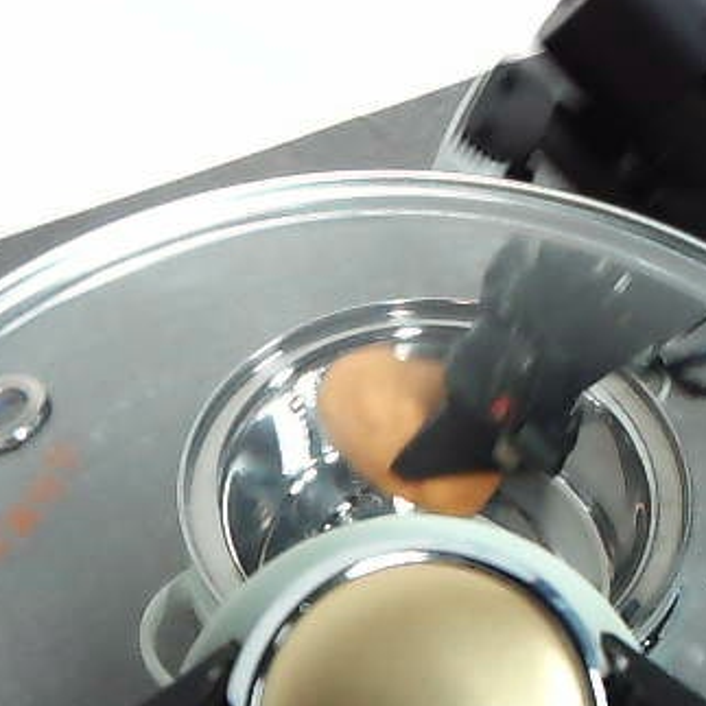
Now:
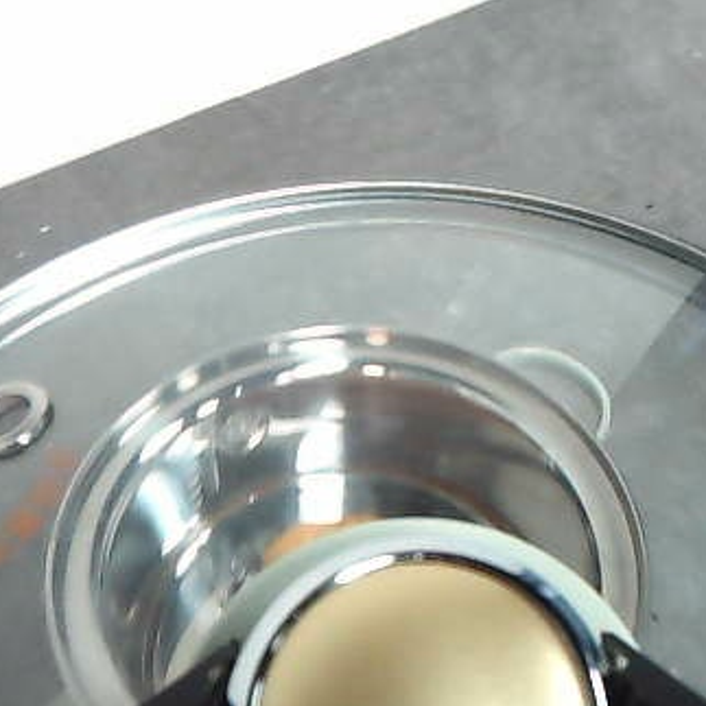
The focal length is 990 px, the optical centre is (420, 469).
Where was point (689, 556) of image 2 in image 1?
out of view
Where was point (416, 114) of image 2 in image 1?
hidden
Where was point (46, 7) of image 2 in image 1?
[201, 29]
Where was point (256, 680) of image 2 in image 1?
moved
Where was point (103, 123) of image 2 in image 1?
[242, 134]
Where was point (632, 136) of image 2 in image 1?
out of view
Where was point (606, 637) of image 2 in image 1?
on the gripper
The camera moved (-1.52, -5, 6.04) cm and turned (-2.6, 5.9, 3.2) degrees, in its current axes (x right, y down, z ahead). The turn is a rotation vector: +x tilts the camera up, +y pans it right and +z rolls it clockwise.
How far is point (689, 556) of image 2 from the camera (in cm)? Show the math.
Match in image 1: out of view, so can't triangulate
Estimated depth ≈ 57.0 cm
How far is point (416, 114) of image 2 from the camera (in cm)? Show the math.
Match in image 1: hidden, so can't triangulate
Estimated depth ≈ 82.8 cm
